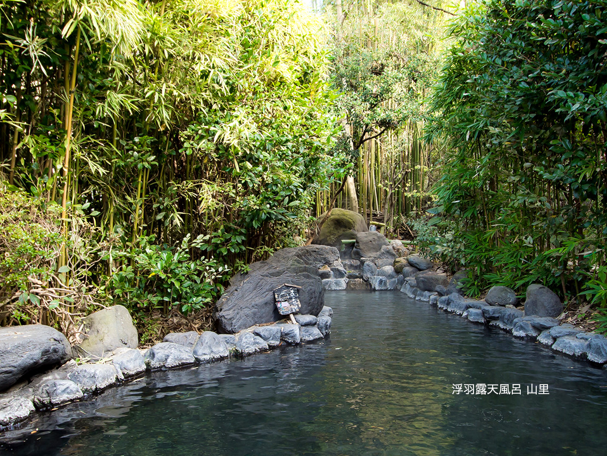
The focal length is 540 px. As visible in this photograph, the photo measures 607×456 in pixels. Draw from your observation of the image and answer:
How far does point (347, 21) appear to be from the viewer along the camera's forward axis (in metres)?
12.0

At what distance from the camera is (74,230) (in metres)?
3.81

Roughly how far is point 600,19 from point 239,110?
2.83 meters

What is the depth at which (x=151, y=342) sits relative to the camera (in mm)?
4504

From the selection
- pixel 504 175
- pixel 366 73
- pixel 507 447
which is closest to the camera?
pixel 507 447

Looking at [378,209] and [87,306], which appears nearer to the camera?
[87,306]

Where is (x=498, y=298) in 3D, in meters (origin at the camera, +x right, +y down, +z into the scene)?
(2.19, 0.79, 5.99)

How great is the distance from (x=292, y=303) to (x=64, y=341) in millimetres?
2199

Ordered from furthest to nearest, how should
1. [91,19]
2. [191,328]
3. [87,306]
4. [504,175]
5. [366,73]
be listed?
[366,73] > [504,175] > [191,328] > [87,306] > [91,19]

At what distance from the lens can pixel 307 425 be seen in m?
2.90

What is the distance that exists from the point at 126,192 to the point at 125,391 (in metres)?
1.71

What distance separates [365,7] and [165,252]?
31.4 ft

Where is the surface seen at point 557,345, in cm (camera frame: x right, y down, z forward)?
(214, 99, 447)

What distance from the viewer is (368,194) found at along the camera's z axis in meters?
13.0

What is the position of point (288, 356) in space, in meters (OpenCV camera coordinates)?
(-0.12, 1.07, 4.51)

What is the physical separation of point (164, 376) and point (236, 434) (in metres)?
1.31

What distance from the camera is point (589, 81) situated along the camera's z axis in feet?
13.4

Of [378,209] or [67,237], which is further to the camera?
[378,209]

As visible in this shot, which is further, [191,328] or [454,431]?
[191,328]

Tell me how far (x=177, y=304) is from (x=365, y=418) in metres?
2.26

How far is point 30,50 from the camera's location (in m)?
3.32

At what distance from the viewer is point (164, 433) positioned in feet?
9.17

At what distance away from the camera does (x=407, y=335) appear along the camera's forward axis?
5234 millimetres
